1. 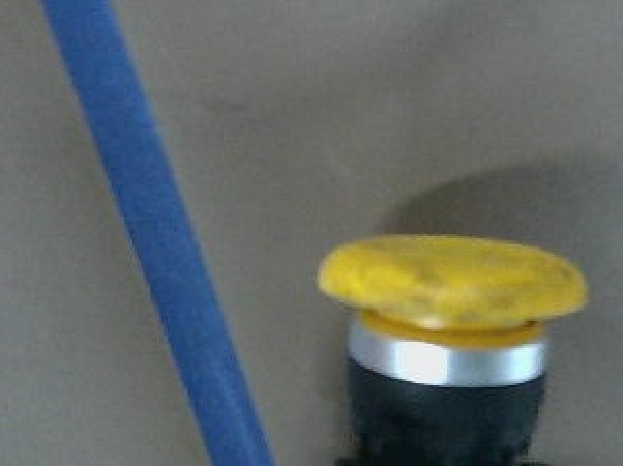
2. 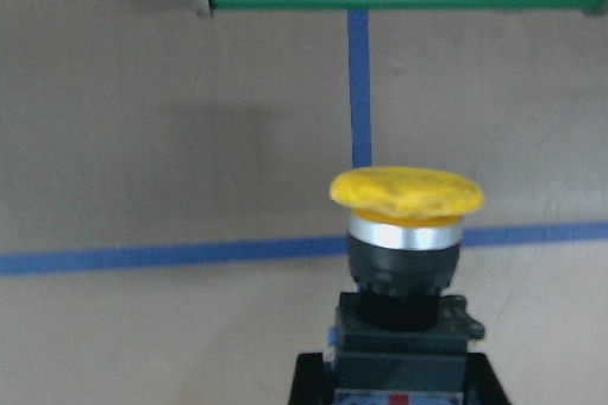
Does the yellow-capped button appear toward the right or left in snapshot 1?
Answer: Right.
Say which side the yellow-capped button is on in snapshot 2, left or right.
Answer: Right.
